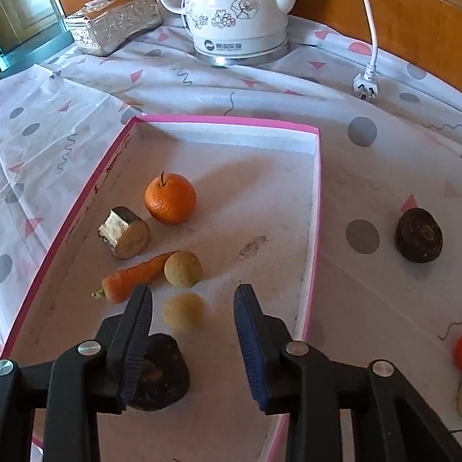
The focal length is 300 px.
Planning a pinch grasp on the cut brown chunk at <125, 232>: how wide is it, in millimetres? 37 mm
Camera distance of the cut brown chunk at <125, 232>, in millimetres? 208 mm
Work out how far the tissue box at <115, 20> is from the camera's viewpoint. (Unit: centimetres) 47.4 cm
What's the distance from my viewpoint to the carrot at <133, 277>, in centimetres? 20.1 cm
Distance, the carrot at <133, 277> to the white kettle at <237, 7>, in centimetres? 34.2 cm
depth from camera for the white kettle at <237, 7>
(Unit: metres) 0.310 m
